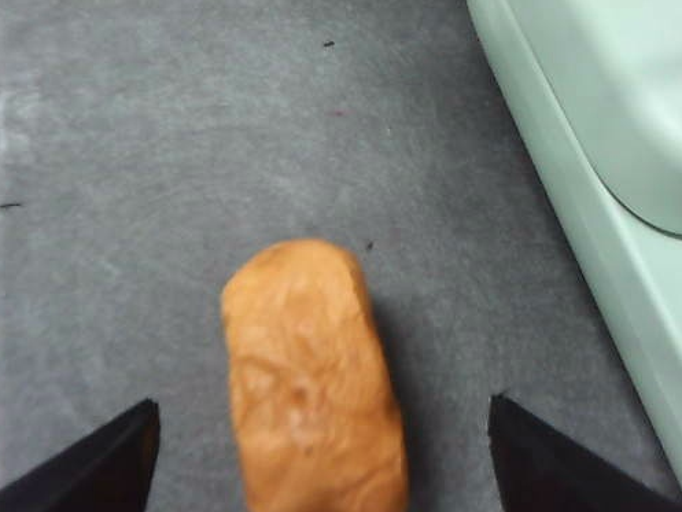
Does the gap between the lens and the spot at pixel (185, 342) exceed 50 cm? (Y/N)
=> N
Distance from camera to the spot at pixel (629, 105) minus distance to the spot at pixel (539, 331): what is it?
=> -5.1 cm
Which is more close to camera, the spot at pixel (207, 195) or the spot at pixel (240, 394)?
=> the spot at pixel (240, 394)
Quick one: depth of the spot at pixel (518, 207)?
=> 25.6 cm
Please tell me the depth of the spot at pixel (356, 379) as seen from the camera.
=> 17.2 cm
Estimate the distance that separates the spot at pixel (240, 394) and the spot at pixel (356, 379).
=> 3.3 cm
